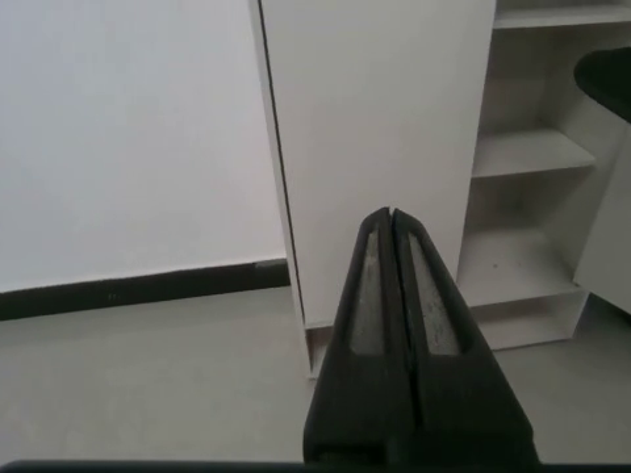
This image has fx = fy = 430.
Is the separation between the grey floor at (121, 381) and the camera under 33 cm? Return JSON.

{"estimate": false}

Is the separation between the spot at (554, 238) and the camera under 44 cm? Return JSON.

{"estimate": false}

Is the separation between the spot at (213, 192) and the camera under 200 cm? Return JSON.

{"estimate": true}

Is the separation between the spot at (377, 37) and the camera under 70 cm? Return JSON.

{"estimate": true}

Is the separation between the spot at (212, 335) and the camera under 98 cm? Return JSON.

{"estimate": true}

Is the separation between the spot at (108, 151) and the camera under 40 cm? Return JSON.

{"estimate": false}

